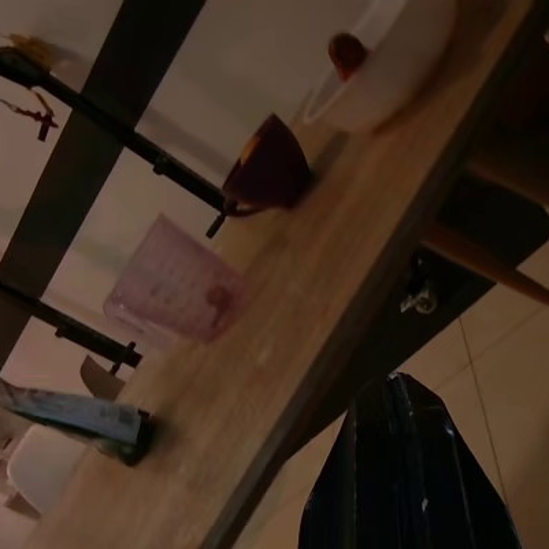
Let's figure out how wide the red cup at pixel (269, 156) is.
=> around 6.5 centimetres
How far from the camera would you say the red cup at pixel (269, 156) is?
=> around 47.1 centimetres
